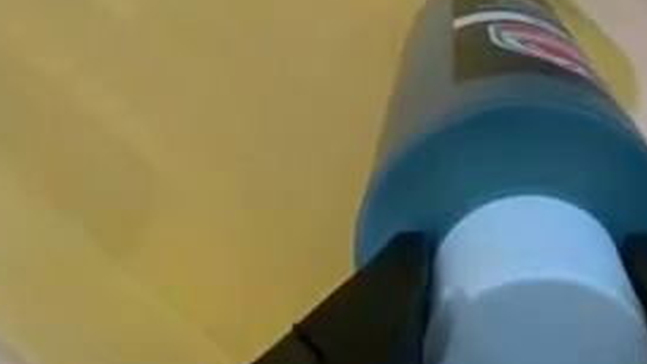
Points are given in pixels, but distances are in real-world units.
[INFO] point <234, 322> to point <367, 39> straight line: 4.7 in
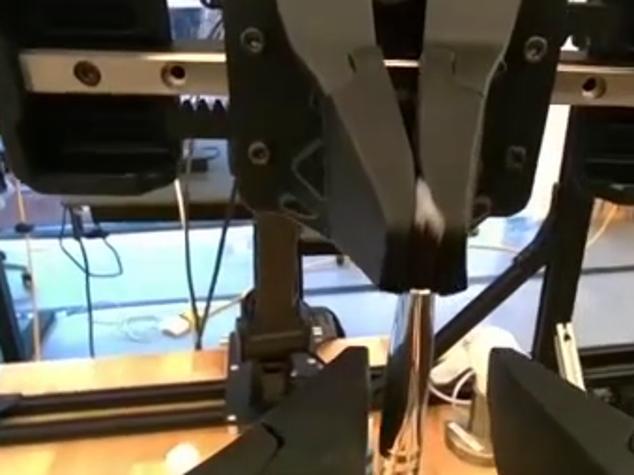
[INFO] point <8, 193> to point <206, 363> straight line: 67.4 in
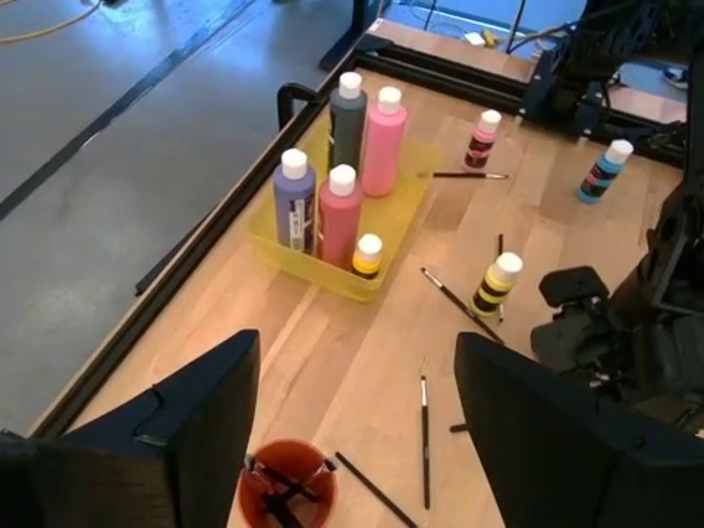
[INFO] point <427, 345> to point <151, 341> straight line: 13.1 in
